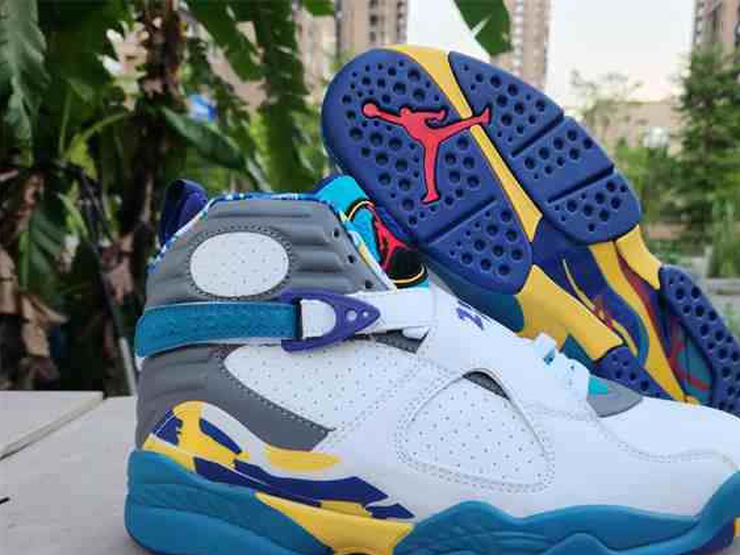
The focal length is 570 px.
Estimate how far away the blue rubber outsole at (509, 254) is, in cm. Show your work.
Opposite edges: (373, 48), (739, 416)
Real size ~ 35.0 cm
Size in the image = sqrt((739 - 373)**2 + (416 - 48)**2) = 519 px
Distance from the camera = focal length * real size / size in the image = 570 * 35.0 / 519 = 38.4 cm
